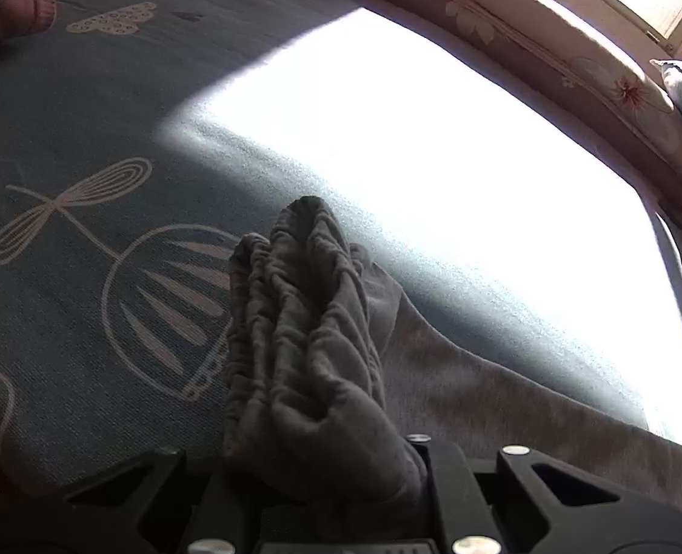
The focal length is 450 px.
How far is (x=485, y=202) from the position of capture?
39.1cm

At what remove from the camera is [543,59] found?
845 millimetres

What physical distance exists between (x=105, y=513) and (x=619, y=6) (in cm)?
273.8

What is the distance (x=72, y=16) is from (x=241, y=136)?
293 millimetres

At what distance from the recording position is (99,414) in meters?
0.17

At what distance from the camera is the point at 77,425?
15.8 cm

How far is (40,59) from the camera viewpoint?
0.30 m

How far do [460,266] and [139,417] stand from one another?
0.760ft

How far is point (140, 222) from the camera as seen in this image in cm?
23.6

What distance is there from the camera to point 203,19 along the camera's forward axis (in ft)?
1.47

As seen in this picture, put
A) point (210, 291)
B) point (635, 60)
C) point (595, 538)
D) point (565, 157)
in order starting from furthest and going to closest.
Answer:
point (635, 60), point (565, 157), point (210, 291), point (595, 538)

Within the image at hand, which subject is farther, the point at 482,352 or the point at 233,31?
the point at 233,31

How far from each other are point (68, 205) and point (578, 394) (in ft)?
1.14

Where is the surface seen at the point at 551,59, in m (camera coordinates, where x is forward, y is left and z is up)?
(0.840, -0.461, 0.491)

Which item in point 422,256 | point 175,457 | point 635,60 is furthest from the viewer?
point 635,60

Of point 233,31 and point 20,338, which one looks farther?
point 233,31

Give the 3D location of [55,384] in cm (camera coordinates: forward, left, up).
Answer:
(16.4, 12.4, -4.4)

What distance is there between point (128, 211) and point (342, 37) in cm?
44.7

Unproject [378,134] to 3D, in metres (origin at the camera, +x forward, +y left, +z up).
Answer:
(0.395, -0.034, 0.129)

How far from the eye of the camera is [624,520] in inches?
2.26

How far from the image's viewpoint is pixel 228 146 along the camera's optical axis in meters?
0.30

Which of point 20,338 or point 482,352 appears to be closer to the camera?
point 20,338

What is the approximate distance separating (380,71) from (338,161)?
0.24 metres
